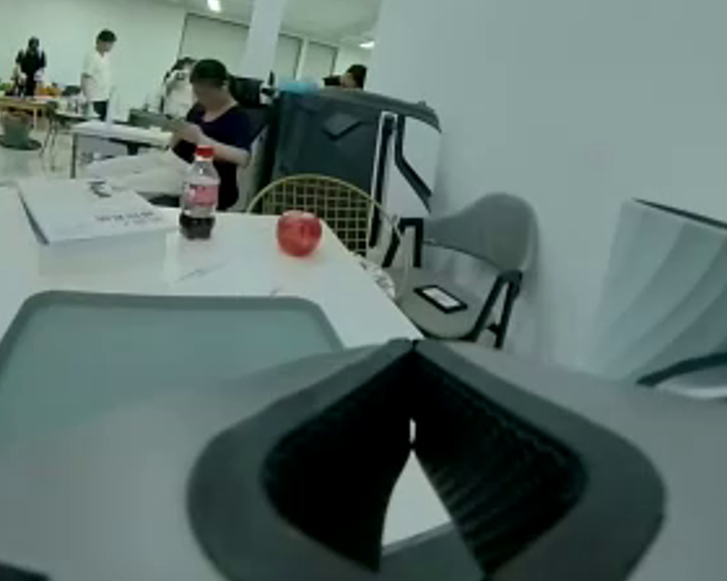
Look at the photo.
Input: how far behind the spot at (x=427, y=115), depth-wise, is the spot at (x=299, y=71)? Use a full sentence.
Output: The additional distance from the camera to the spot at (x=299, y=71), beyond the spot at (x=427, y=115), is 318 cm.
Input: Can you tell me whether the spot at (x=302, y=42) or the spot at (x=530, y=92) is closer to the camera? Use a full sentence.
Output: For the spot at (x=302, y=42) versus the spot at (x=530, y=92), closer to the camera is the spot at (x=530, y=92).
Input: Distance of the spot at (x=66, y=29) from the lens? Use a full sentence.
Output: The spot at (x=66, y=29) lies at roughly 413 cm from the camera.
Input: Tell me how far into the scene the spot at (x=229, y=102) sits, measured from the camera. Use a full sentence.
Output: The estimated depth of the spot at (x=229, y=102) from the camera is 176 cm.
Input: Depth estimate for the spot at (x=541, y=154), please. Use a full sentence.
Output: The depth at the spot at (x=541, y=154) is 129 cm.
